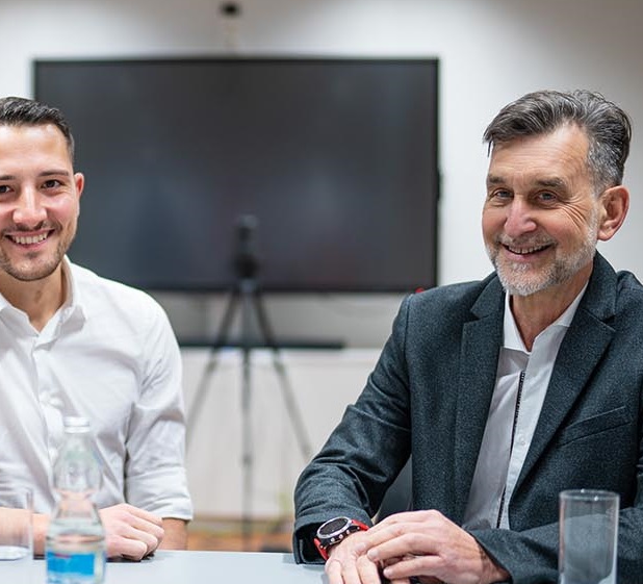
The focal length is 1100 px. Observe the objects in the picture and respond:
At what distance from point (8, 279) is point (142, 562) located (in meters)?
0.70

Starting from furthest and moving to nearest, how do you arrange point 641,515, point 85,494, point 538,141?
point 538,141 → point 641,515 → point 85,494

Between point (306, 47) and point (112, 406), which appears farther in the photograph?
point (306, 47)

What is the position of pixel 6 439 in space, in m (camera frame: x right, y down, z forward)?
(-0.58, 0.27, 2.00)

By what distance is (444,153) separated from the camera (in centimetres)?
553

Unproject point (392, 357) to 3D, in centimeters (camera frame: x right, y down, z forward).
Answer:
(13, 12, 201)

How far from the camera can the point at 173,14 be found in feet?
18.3

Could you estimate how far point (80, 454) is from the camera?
132 cm

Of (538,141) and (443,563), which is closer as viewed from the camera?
(443,563)

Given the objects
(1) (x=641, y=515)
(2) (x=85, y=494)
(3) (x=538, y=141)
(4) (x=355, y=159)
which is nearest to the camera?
(2) (x=85, y=494)

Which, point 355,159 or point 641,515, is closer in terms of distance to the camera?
point 641,515

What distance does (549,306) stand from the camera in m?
1.95

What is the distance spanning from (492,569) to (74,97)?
4.34m

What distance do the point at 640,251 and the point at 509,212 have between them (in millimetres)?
3883

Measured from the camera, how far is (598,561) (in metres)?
1.39

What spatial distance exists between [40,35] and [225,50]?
0.96 metres

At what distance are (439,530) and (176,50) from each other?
14.7ft

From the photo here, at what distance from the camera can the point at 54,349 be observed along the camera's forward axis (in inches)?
81.8

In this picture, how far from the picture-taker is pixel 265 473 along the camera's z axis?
526 cm

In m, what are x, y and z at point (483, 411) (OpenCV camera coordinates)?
(0.28, 0.20, 1.89)

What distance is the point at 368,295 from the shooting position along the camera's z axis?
547 centimetres

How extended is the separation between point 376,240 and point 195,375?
109cm

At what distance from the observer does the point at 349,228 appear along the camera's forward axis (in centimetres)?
538
